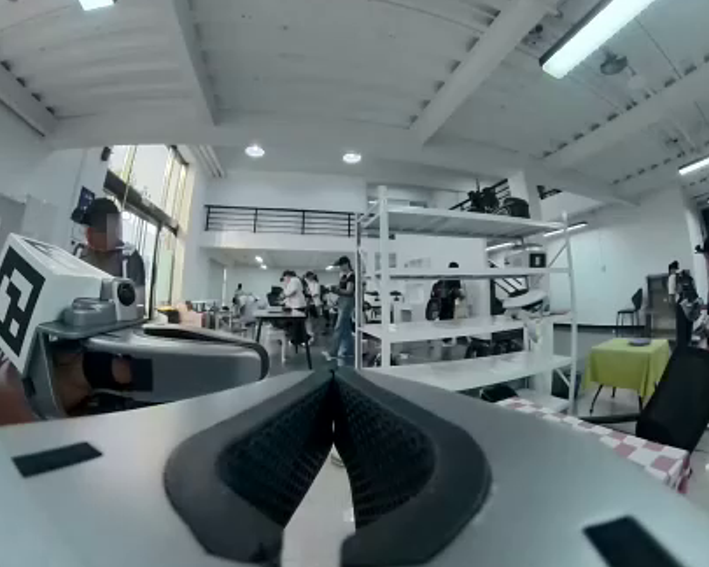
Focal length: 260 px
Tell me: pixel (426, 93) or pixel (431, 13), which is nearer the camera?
Pixel (431, 13)
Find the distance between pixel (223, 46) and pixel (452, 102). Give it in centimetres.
178 cm
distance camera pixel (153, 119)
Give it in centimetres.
172 cm
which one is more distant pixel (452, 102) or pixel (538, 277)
Pixel (538, 277)
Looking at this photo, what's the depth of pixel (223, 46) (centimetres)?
123 cm
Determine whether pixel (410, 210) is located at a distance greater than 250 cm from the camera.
No
